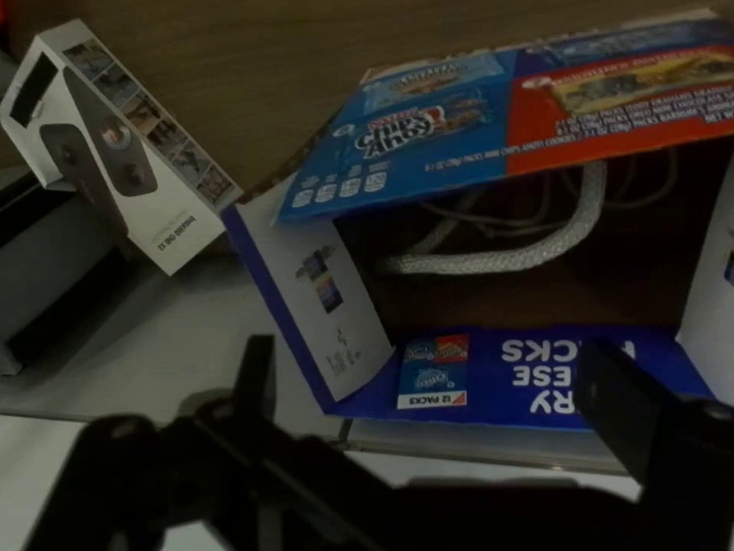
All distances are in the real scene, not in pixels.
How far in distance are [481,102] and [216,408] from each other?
10.08 inches

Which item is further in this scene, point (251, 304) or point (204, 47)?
point (251, 304)

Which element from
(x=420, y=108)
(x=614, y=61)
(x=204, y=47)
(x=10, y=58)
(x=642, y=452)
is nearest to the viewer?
(x=642, y=452)

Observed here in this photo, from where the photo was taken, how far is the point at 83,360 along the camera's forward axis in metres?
0.564

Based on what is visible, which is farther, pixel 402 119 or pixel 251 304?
pixel 251 304

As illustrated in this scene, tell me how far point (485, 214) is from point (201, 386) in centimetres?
29.8

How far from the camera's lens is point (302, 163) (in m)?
0.338

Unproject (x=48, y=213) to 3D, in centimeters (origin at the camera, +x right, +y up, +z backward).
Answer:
(-32.9, 6.4, -55.5)

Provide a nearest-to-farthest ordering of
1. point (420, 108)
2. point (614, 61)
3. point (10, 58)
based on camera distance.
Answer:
point (614, 61)
point (420, 108)
point (10, 58)

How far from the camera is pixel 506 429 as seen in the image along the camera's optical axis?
381mm

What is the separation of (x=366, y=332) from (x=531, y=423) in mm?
119

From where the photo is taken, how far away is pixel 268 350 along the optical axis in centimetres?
14.4

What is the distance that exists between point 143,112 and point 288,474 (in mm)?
515

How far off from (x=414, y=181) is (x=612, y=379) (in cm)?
15.0

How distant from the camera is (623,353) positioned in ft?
0.491

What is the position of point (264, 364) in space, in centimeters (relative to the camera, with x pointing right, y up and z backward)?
(-2.5, -2.2, -13.5)

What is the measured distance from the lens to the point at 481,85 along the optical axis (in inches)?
13.43

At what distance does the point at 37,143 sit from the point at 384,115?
0.388 m

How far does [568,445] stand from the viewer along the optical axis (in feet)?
1.185

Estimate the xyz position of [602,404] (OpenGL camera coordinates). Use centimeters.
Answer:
(6.1, -3.4, -15.1)

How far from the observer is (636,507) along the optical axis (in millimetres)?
83

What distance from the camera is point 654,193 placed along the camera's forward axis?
1.544 feet

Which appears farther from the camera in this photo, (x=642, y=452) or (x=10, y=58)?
(x=10, y=58)
